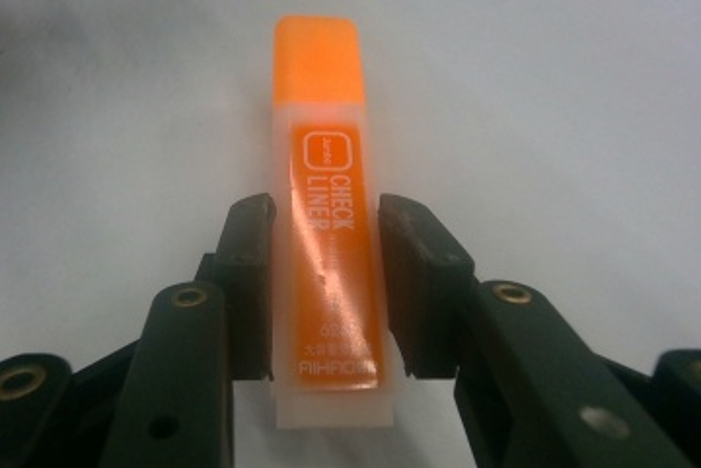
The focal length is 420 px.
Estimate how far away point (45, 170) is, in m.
0.14
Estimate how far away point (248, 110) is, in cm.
15.2
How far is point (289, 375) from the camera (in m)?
0.08
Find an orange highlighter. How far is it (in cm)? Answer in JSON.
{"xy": [332, 394], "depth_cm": 7.6}
